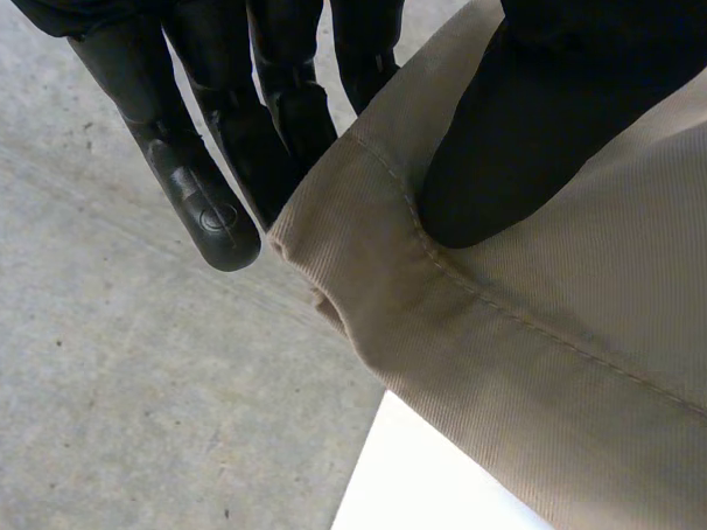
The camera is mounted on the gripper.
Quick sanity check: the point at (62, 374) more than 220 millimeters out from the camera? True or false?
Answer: true
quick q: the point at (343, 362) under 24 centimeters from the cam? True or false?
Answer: false
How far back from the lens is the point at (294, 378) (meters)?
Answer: Looks like 0.481 meters.
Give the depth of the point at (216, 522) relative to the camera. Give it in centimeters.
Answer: Depth: 42.7 centimeters.
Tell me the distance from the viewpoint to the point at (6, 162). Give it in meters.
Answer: Somewhere near 0.465 meters.
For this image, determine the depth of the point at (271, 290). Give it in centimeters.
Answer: I'd estimate 50.0 centimeters.
